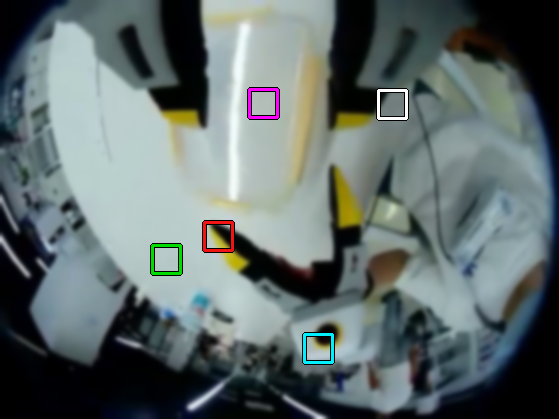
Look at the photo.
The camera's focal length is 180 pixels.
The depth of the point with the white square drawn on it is 16.5 cm.
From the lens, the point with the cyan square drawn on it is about 12.5 cm away.
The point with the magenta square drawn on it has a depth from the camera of 20.7 cm.
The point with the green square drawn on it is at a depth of 56.1 cm.
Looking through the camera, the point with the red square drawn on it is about 16.2 cm away.
